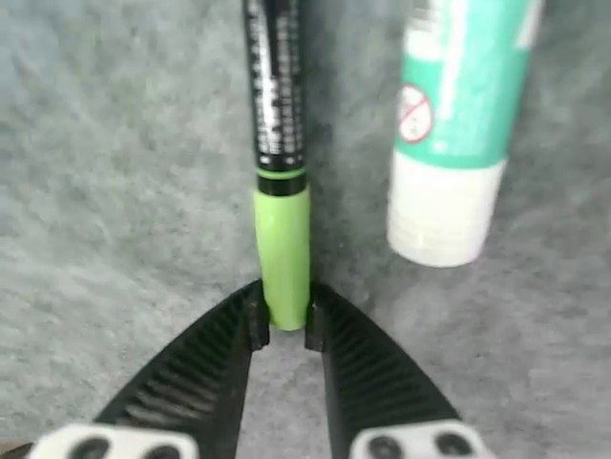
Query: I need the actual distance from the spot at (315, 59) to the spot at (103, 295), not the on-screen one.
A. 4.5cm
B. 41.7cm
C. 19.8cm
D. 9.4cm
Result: D
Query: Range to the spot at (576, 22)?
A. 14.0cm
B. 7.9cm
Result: B
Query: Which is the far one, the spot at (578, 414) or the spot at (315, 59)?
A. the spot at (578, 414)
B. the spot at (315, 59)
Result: A
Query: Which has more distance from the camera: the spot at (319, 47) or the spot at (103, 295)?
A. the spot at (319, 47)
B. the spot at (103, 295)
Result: B
